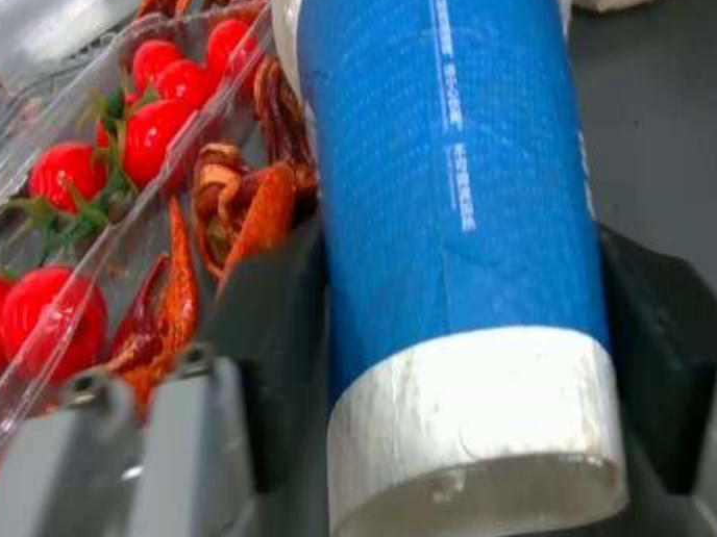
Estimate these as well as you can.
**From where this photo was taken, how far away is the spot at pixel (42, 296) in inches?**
6.9

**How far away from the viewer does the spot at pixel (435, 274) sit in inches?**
3.5

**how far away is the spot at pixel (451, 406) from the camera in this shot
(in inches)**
3.3

